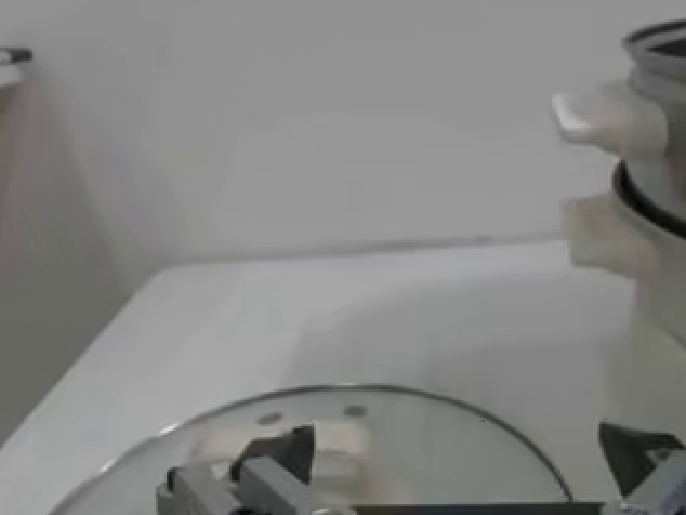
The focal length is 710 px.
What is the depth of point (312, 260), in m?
0.70
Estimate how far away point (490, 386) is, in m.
0.48
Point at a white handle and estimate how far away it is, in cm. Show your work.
Location: (604, 115)
Edge pixels: (556, 127), (666, 116)
Span in the image = √((666 - 556)² + (127 - 116)²) = 111 px
Physical span ≈ 4.7 cm
Depth = focal length × physical span / span in the image = 710 × 4.7 / 111 = 30.1 cm
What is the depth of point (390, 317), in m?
0.58
